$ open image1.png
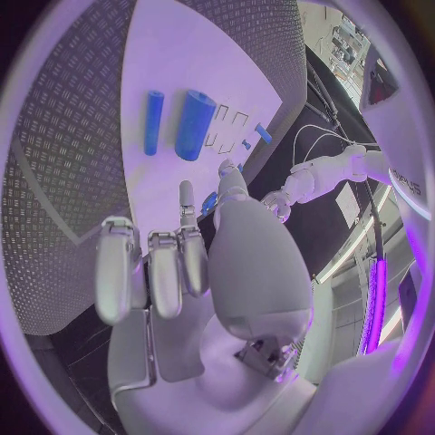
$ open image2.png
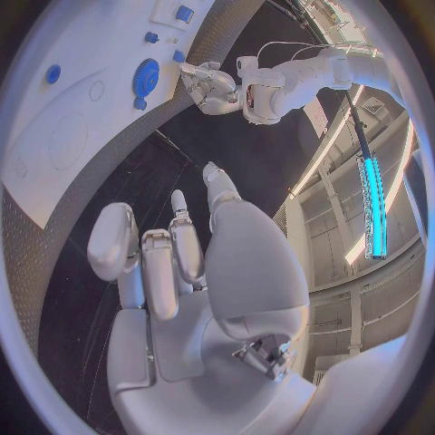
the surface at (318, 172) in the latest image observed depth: 240.7 cm
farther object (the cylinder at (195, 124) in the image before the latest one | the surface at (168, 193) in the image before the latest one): the surface at (168, 193) in the image before the latest one
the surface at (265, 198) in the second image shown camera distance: 109.6 cm
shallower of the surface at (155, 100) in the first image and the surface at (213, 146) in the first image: the surface at (155, 100) in the first image
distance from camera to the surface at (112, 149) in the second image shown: 18.0 cm
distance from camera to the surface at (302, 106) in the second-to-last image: 43.2 cm
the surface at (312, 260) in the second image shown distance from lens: 218.4 cm
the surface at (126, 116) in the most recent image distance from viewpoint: 16.7 cm
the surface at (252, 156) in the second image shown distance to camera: 93.3 cm
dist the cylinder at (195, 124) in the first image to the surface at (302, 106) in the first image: 68.7 cm
